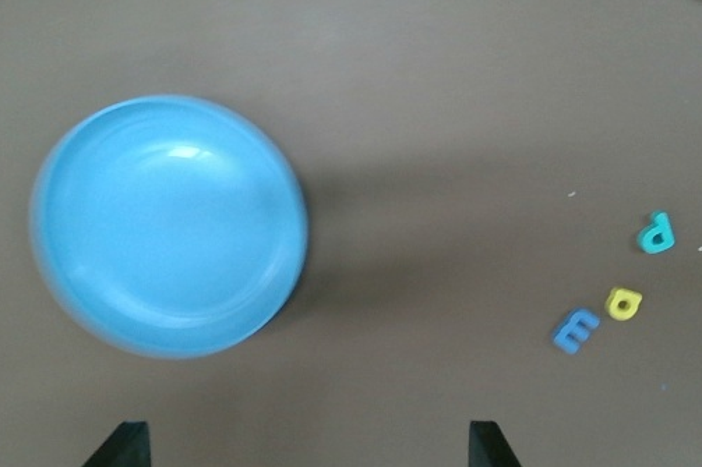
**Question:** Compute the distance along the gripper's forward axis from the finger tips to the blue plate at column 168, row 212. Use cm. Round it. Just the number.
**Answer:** 25

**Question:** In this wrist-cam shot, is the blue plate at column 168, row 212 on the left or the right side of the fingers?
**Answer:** left

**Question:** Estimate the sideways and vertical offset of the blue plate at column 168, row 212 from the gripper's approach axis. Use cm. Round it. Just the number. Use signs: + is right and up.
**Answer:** [-13, 5]

